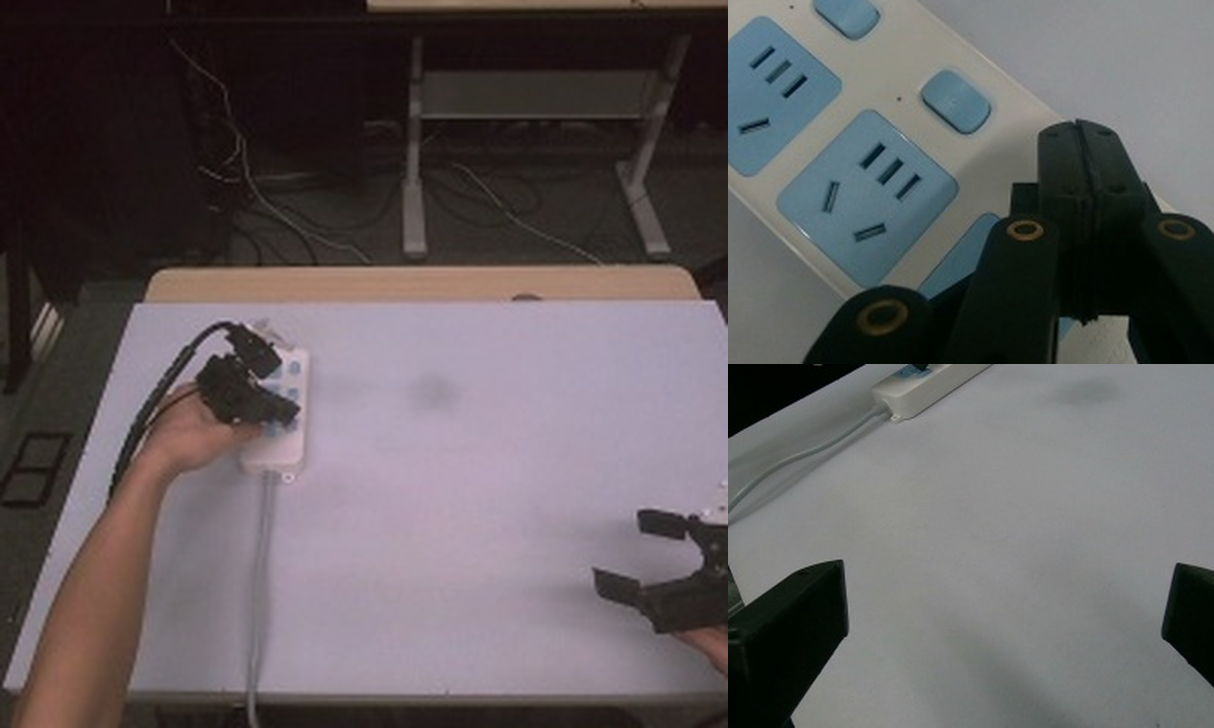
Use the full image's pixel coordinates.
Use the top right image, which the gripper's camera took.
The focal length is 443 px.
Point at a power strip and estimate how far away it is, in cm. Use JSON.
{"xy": [808, 119], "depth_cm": 11.6}
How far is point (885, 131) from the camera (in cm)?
11.7
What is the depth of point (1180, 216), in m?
0.077
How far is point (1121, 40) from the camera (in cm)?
16.0
